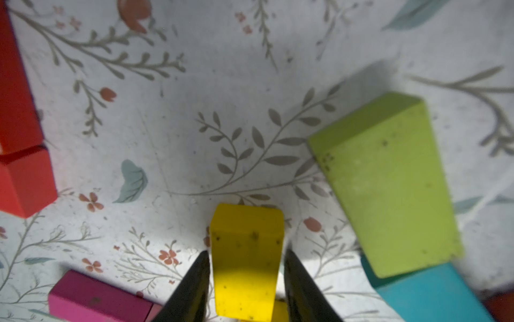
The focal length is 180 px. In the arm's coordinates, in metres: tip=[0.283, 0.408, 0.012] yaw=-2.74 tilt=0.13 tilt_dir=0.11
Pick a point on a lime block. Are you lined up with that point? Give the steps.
Lime block: pixel (386, 184)
Spot straight below the gripper: (250, 260)
Gap right in the picture ~ 0.043 m
Gap up in the picture ~ 0.056 m
Picture right, in the arm's axes = (cos(yaw), sin(yaw)) = (cos(-2.74), sin(-2.74)) = (-0.920, -0.391)
Picture up, in the arm's axes = (-sin(yaw), cos(yaw)) = (0.391, -0.920)
Move = gap right * picture right + gap up * picture up = 0.043 * (-0.920, -0.391) + 0.056 * (0.391, -0.920) = (-0.018, -0.068) m
New position = tip + move = (0.283, 0.408) + (-0.018, -0.068) = (0.265, 0.340) m
Distance to move = sqrt((-0.018)**2 + (-0.068)**2) = 0.070 m
Lined up (within 0.02 m)? 0.070 >= 0.02, so no
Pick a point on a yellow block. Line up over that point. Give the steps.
Yellow block: pixel (245, 259)
Spot straight below the gripper: (250, 260)
Gap right in the picture ~ 0.000 m
Gap up in the picture ~ 0.017 m
Picture right, in the arm's axes = (cos(yaw), sin(yaw)) = (cos(-2.74), sin(-2.74)) = (-0.920, -0.391)
Picture up, in the arm's axes = (-sin(yaw), cos(yaw)) = (0.391, -0.920)
Move = gap right * picture right + gap up * picture up = 0.000 * (-0.920, -0.391) + 0.017 * (0.391, -0.920) = (0.007, -0.016) m
New position = tip + move = (0.283, 0.408) + (0.007, -0.016) = (0.290, 0.392) m
Distance to move = sqrt(0.007**2 + (-0.016)**2) = 0.017 m
Lined up to begin with (within 0.02 m)? 0.017 < 0.02, so yes
